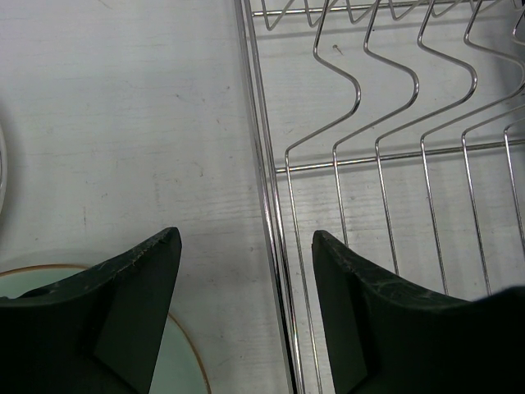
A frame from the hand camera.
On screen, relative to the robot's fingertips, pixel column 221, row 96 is higher.
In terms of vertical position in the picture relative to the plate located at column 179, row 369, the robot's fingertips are further up.
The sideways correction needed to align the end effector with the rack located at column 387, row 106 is 10.4 centimetres to the right.
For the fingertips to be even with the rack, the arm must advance 12.8 centimetres.
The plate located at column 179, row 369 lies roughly 10.9 centimetres from the fingertips.
